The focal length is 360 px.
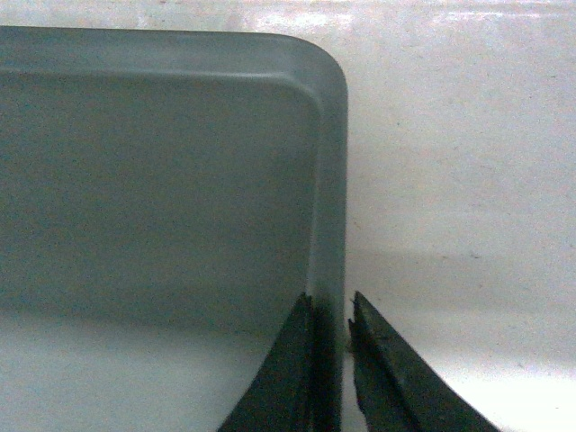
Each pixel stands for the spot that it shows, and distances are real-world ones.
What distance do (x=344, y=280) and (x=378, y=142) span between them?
66 mm

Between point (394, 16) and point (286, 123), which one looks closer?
point (286, 123)

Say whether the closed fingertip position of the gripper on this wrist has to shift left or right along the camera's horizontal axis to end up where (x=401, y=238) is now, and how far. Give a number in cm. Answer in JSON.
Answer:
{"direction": "right", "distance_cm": 2.7}

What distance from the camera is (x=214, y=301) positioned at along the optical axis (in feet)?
0.356

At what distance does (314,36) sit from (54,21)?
0.145 metres

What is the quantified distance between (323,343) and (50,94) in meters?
0.170

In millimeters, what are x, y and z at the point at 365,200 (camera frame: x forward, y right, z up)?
(131, 26, 8)

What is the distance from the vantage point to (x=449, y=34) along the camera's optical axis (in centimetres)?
18.2

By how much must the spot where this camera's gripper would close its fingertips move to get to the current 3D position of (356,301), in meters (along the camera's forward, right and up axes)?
(-0.012, 0.006, 0.003)

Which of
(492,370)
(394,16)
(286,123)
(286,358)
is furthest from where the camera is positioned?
(394,16)

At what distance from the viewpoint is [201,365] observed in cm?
9.9

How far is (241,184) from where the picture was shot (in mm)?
134

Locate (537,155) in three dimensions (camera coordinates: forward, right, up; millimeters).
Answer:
(142, 96, 27)

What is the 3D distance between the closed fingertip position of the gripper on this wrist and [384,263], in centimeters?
2.7

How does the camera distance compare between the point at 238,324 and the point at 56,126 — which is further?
the point at 56,126

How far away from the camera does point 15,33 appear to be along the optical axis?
0.170 m

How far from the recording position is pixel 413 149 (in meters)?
0.146

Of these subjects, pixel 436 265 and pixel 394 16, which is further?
pixel 394 16

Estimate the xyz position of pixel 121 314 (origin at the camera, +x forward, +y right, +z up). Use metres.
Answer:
(0.106, -0.051, -0.027)

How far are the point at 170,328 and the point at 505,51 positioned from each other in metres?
0.193

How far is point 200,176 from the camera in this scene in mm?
136

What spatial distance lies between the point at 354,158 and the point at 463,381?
0.085 meters

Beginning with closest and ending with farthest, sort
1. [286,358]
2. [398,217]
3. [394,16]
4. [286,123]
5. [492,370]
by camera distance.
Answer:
[286,358], [492,370], [398,217], [286,123], [394,16]

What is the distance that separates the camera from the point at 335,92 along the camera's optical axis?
0.144 m

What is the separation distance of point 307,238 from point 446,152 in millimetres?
70

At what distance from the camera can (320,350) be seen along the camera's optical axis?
0.088 meters

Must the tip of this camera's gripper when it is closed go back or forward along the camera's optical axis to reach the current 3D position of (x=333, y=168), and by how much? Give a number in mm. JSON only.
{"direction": "forward", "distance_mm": 27}
